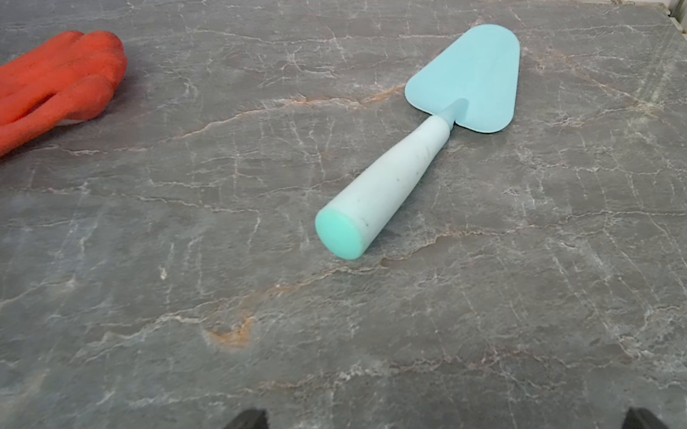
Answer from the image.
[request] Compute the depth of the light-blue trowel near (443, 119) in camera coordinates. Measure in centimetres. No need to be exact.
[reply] The depth is 24 cm.
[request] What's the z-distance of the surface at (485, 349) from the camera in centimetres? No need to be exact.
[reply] Depth: 17 cm.
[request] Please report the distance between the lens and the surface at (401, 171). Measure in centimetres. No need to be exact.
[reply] It's 20 cm away.
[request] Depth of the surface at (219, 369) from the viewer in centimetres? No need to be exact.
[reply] Somewhere near 18 cm.
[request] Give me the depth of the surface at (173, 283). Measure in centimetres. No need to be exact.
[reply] The depth is 21 cm.
